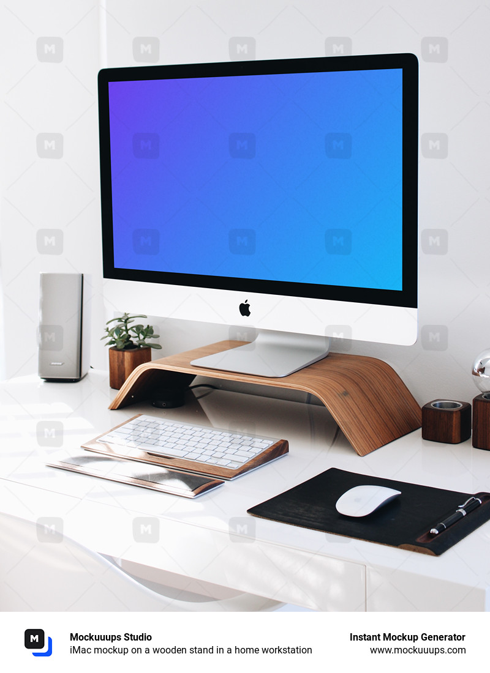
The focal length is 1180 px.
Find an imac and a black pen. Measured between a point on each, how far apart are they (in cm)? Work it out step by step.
Imac: pixel (266, 199), depth ≈ 192.9 cm
Black pen: pixel (457, 515), depth ≈ 156.5 cm
Gap in the image plane ≈ 52.4 cm
Depth gap = 192.9 − 156.5 = 36.4 cm
Straight-line distance = √(gap in the image plane² + depth gap²) = √(52.4² + 36.4²) = 63.8 cm
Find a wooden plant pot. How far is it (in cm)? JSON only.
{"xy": [125, 363], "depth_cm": 221.4}
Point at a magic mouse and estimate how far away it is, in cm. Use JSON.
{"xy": [364, 499], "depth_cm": 159.5}
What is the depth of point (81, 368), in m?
2.262
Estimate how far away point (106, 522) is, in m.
1.636
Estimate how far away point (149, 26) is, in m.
2.305
